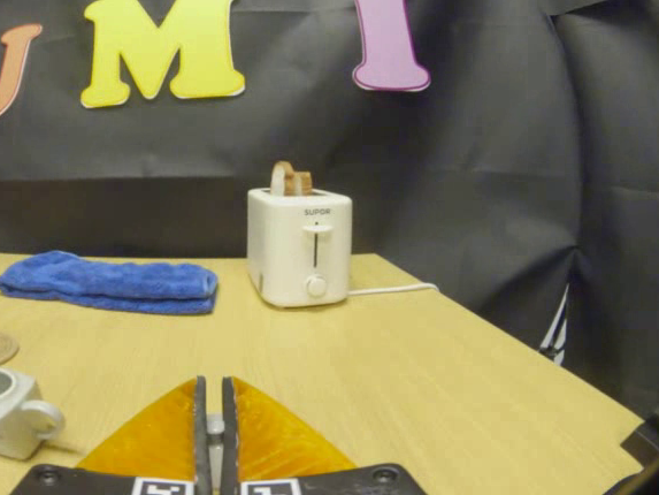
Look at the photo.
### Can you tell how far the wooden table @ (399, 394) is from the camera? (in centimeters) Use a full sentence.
Measured from the camera, the wooden table @ (399, 394) is 30.7 centimeters away.

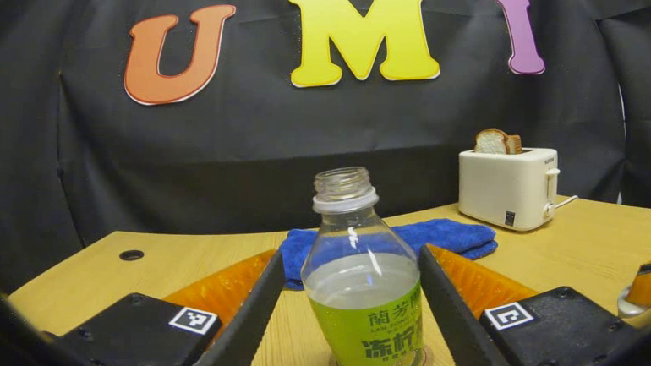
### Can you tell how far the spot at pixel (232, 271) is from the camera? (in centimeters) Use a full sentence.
Measured from the camera, the spot at pixel (232, 271) is 12.9 centimeters away.

